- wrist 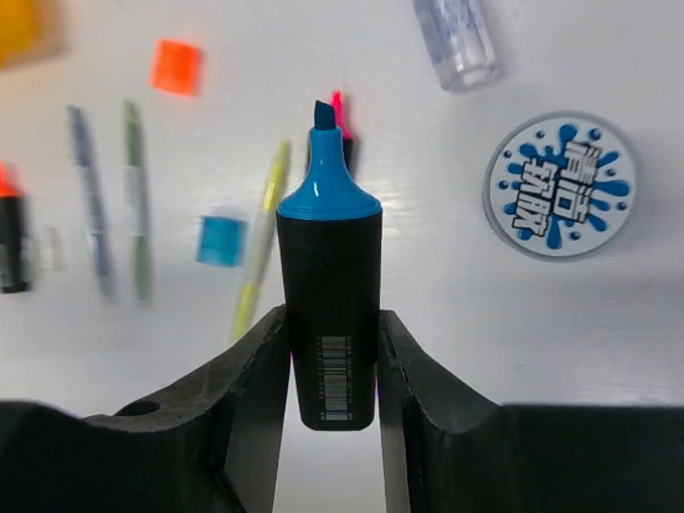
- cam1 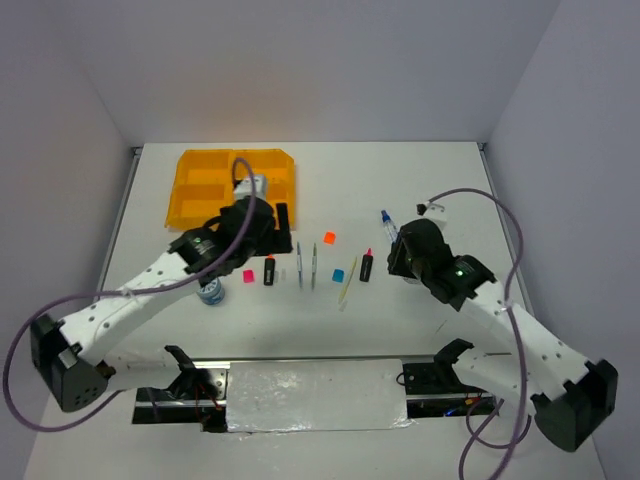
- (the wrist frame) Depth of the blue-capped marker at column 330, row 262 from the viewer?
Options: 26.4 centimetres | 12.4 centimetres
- 12.4 centimetres
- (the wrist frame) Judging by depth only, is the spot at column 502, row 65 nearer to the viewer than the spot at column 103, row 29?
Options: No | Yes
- Yes
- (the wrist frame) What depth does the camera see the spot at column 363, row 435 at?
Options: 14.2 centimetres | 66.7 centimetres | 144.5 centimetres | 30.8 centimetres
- 30.8 centimetres
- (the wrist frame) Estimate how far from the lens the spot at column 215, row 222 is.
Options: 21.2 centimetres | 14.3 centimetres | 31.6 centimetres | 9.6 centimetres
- 31.6 centimetres
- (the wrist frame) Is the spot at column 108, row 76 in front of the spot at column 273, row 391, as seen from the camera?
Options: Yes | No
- No
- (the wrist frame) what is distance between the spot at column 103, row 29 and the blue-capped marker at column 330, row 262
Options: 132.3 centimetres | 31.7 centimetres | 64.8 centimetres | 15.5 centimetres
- 31.7 centimetres
